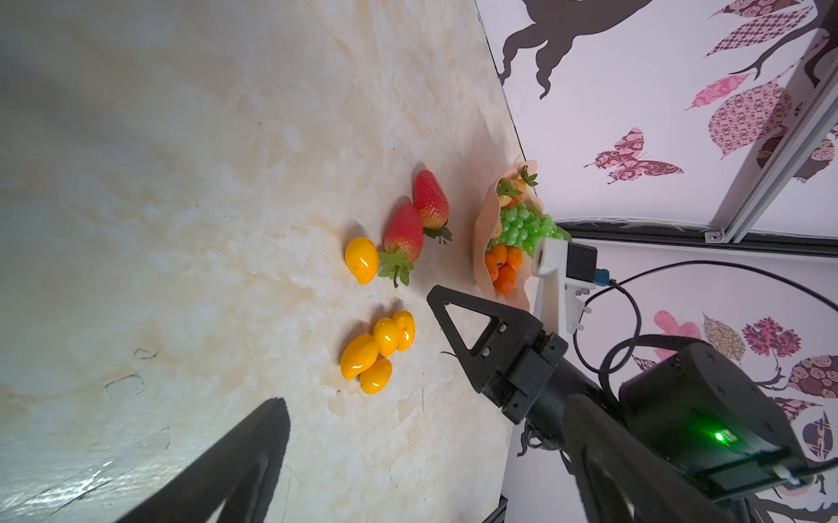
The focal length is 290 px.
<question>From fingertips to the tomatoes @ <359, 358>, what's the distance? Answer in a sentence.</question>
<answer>The distance separating the tomatoes @ <359, 358> from the fingertips is 161 millimeters.</answer>
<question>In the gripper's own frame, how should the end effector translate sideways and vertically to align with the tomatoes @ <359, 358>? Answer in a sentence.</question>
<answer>To center the tomatoes @ <359, 358> on the tool axis, the gripper moves 52 millimeters left and 97 millimeters down.</answer>
